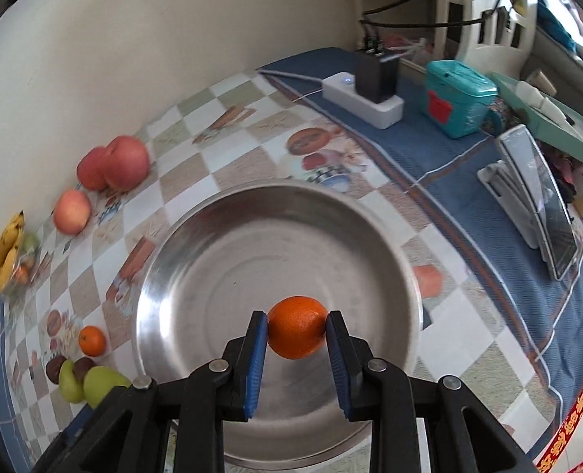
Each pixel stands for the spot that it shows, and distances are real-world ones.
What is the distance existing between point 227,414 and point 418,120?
35.5 centimetres

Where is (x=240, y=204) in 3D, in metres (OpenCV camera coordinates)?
(-0.046, -0.030, 0.227)

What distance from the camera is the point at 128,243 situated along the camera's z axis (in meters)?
0.255

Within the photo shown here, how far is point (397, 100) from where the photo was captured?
0.265 meters

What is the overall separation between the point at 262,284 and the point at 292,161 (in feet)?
0.434

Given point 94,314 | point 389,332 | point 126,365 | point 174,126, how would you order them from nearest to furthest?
point 389,332 → point 126,365 → point 94,314 → point 174,126

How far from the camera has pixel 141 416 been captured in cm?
4.7

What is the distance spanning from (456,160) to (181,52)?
18.08 inches

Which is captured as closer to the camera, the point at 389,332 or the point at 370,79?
the point at 389,332

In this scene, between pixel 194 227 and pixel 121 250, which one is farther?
pixel 121 250

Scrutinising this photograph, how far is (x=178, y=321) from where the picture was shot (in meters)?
0.205

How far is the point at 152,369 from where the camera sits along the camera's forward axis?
0.545 feet

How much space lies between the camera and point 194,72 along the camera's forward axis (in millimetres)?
369

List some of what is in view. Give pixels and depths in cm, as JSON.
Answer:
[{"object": "steel bowl", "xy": [163, 284], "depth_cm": 21.0}, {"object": "orange", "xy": [297, 333], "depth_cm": 11.7}]

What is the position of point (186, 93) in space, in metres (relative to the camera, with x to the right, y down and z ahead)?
(-0.195, -0.274, 0.391)

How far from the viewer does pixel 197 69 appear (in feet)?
1.205

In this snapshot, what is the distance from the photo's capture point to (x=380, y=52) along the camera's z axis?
213 mm

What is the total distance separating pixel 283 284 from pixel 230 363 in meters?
0.135
